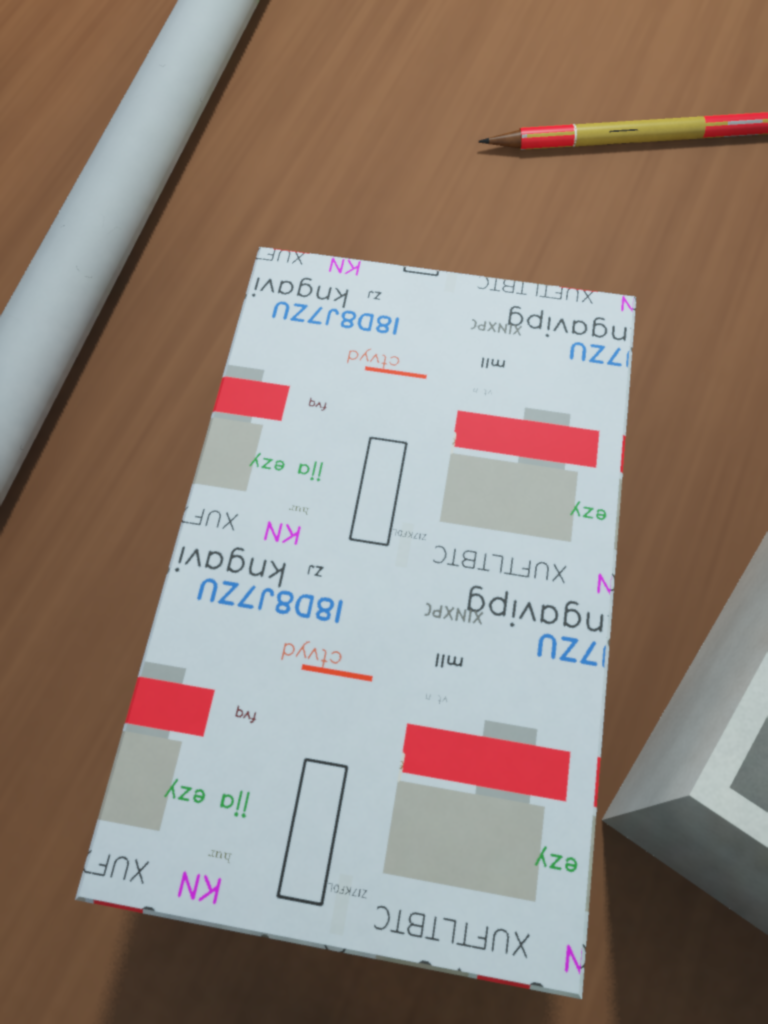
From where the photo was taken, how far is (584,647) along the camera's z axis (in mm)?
184

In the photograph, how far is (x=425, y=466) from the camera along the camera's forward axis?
20.1 cm

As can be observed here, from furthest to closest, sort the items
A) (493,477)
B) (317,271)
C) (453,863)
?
(317,271), (493,477), (453,863)

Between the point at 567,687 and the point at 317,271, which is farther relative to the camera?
the point at 317,271

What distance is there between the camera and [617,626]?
0.822 feet

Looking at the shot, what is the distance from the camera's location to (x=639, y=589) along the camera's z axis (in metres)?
0.26

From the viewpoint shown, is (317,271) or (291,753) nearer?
(291,753)

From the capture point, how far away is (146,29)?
1.133 feet

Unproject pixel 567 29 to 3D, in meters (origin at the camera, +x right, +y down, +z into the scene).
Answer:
(0.071, -0.188, 0.342)

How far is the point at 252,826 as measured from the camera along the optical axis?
0.562ft

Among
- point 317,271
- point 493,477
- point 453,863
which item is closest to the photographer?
point 453,863

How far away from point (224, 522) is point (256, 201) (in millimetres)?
161

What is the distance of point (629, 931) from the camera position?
0.723 feet

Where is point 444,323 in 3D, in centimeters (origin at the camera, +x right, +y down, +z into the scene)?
(1.5, -4.6, 21.6)

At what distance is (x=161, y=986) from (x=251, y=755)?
84mm

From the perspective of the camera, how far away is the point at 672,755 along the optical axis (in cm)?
19.6

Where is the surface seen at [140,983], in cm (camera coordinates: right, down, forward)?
(-6.0, 11.7, 21.8)

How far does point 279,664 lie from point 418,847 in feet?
0.15

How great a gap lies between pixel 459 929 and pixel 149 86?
277 mm

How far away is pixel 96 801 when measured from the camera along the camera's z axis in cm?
23.4

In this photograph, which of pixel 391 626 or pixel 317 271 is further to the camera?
pixel 317 271

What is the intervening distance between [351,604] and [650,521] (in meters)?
0.12

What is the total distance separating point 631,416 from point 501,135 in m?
0.12
